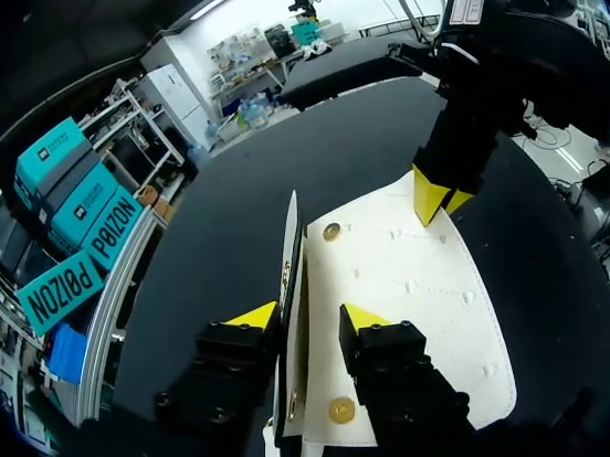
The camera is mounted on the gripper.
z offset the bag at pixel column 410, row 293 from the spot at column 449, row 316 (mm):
25
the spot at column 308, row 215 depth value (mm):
298
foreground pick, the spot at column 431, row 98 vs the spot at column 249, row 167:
spot at column 431, row 98
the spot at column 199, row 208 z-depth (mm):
485
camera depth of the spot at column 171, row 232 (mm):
484
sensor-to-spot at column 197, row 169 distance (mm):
3336
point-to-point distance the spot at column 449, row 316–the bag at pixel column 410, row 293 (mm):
31
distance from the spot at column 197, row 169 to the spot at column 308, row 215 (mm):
3602
